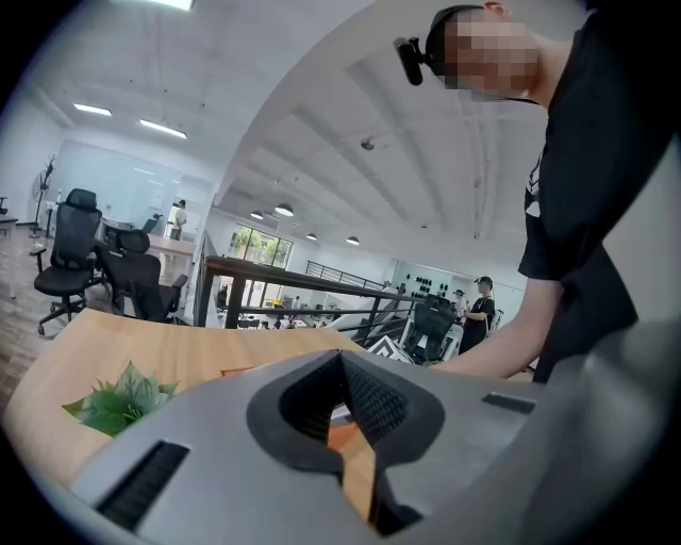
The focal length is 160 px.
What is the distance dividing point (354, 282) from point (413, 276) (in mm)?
2343

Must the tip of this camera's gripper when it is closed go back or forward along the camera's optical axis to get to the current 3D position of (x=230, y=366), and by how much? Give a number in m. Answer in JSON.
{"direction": "forward", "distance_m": 0.282}

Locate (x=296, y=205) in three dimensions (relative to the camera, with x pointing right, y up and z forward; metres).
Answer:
(-1.854, 2.760, 6.256)

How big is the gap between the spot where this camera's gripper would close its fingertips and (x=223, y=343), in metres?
0.608

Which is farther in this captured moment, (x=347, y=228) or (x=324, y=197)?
(x=347, y=228)

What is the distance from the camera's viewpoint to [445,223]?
14.965 feet

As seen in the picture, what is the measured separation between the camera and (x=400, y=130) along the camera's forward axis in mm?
2048

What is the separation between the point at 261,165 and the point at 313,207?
2.592 meters

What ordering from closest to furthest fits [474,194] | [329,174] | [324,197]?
[474,194] → [329,174] → [324,197]

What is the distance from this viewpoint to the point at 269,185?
5005mm

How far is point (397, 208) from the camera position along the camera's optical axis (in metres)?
4.750

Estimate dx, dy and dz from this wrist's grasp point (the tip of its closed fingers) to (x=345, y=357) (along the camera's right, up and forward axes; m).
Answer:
(-0.005, -0.003, -0.011)

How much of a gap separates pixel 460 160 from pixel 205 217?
6008 millimetres

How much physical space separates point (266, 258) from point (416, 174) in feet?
20.032

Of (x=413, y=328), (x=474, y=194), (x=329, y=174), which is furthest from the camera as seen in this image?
(x=329, y=174)

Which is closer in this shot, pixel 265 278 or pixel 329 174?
pixel 265 278

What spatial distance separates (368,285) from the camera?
6.335m

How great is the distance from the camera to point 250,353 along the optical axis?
1.616ft

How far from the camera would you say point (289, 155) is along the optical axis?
350.7 cm

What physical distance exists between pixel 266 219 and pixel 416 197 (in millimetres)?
5724

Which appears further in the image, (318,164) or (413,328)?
(318,164)

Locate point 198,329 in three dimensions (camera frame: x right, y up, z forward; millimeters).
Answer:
(-548, -220, 480)

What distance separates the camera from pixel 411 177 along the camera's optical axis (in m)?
3.244

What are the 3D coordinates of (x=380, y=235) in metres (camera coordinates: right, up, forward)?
(1.548, 1.449, 6.153)

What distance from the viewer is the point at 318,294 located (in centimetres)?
678.5

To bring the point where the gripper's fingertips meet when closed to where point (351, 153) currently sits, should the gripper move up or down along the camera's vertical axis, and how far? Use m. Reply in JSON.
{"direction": "up", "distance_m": 2.727}

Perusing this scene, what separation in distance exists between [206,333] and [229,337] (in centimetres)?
8.8
